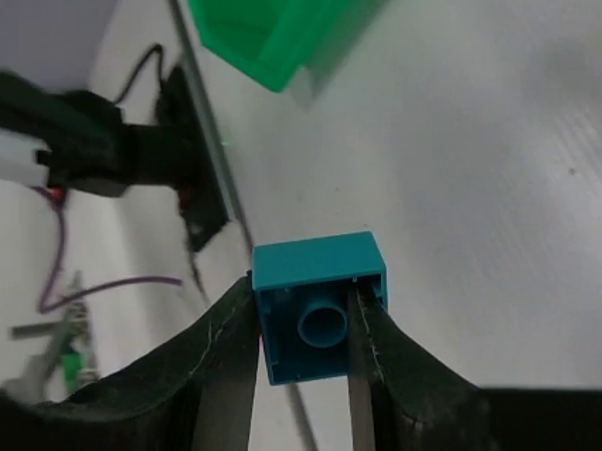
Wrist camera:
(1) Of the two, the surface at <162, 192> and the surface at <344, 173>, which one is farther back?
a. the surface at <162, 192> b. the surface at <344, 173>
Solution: a
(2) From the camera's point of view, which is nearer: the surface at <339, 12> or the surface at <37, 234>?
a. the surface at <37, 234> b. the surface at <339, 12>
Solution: b
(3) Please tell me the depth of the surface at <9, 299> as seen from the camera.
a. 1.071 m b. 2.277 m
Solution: b
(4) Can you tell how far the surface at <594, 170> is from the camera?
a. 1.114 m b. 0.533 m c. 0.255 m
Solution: c
